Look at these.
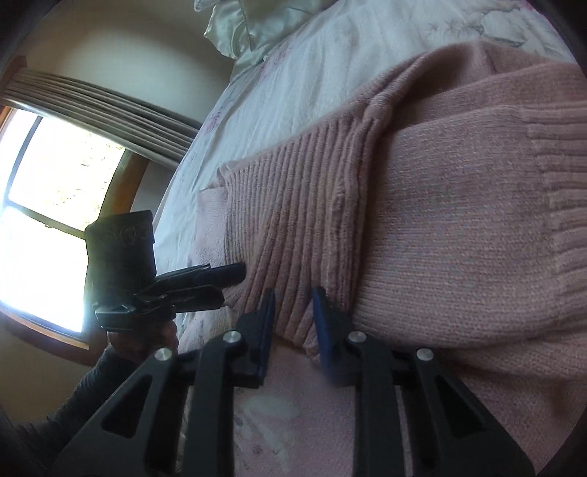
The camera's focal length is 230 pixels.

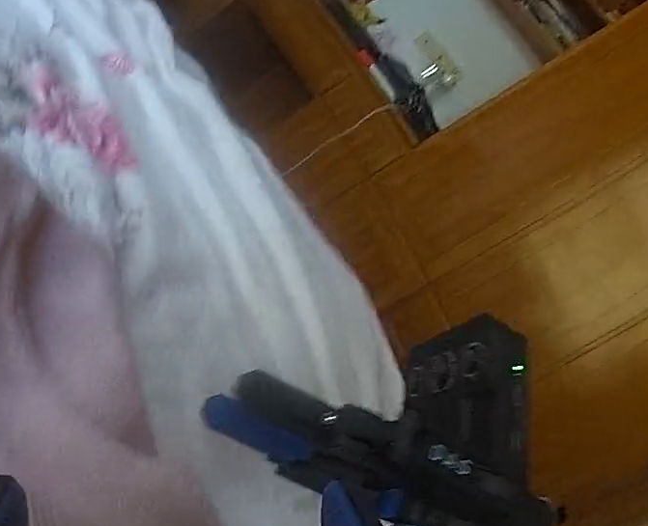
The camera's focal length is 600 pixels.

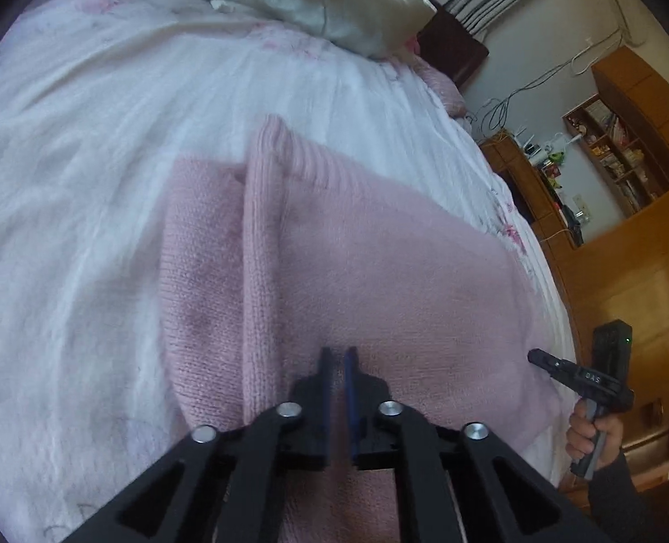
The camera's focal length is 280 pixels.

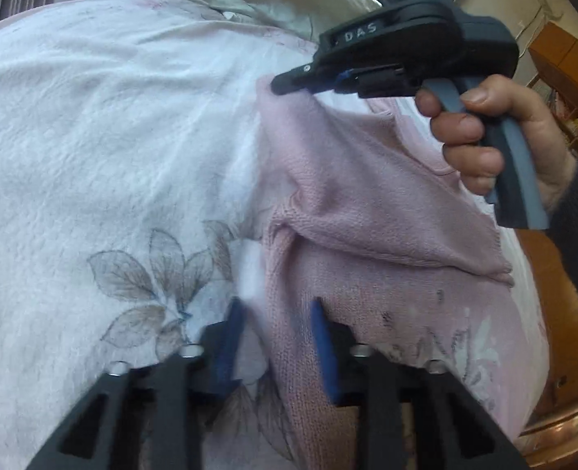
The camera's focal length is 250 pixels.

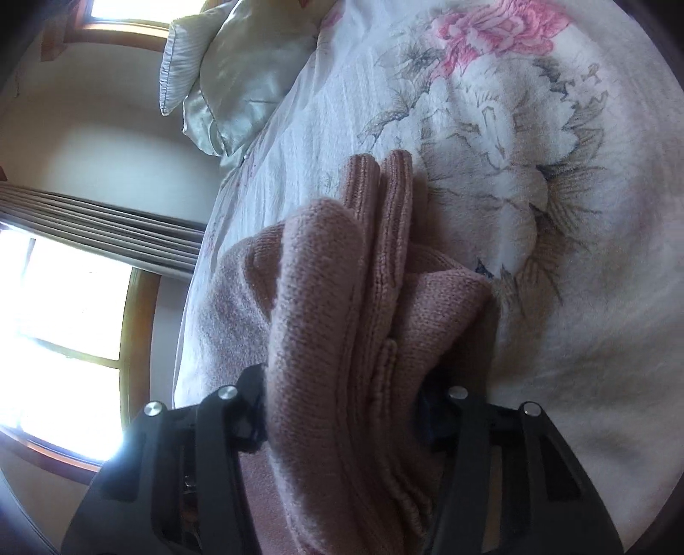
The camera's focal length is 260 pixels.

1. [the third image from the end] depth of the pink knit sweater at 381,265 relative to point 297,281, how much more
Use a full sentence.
The front-to-back separation from point 297,281 back to the pink knit sweater at 381,265 is 3.5 cm.
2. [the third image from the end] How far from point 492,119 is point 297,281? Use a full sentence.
In the real scene, point 297,281 and point 492,119 are separated by 247.4 cm, point to point.
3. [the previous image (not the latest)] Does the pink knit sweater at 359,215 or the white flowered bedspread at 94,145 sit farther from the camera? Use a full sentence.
Looking at the pink knit sweater at 359,215 and the white flowered bedspread at 94,145, the one further back is the pink knit sweater.
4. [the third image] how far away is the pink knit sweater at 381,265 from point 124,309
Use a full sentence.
The straight-line distance between point 124,309 and the pink knit sweater at 381,265 is 13.7 cm.
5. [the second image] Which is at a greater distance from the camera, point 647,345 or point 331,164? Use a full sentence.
From the camera's viewpoint, the farther of point 647,345 and point 331,164 is point 331,164.
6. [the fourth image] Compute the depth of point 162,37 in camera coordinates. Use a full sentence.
The estimated depth of point 162,37 from the camera is 20.2 cm.
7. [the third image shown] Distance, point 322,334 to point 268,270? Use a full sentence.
Point 322,334 and point 268,270 are 3.7 cm apart.
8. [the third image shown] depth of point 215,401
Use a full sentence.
From where the picture was taken, point 215,401 is about 8.1 cm away.
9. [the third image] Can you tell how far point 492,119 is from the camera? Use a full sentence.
The distance from the camera to point 492,119 is 177.3 cm.
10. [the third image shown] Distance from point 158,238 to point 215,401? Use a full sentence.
The segment joining point 215,401 and point 158,238 has a length of 7.8 cm.
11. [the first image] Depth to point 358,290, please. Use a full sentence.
The picture puts point 358,290 at a depth of 10.1 cm.
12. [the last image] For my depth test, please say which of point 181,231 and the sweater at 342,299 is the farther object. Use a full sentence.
Looking at point 181,231 and the sweater at 342,299, the one further back is point 181,231.
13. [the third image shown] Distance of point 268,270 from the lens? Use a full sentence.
The estimated depth of point 268,270 from the camera is 11.0 cm.
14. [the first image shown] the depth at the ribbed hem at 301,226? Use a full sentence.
The ribbed hem at 301,226 appears at a camera distance of 13.0 cm.
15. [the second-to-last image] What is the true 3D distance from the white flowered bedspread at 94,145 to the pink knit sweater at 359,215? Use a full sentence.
The pink knit sweater at 359,215 lies at a distance from the white flowered bedspread at 94,145 of about 16.5 cm.
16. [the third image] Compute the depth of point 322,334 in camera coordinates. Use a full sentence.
Looking through the camera, point 322,334 is about 12.1 cm away.
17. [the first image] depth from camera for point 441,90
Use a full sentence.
From the look of it, point 441,90 is 8.3 cm from the camera.
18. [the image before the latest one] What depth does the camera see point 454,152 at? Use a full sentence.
In camera coordinates, point 454,152 has a depth of 13.2 cm.
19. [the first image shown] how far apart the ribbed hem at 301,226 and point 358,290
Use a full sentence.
Taking depth into account, the ribbed hem at 301,226 and point 358,290 are 5.0 cm apart.
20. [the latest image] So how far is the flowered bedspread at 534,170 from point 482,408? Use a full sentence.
Point 482,408 lies at a distance from the flowered bedspread at 534,170 of about 9.7 cm.
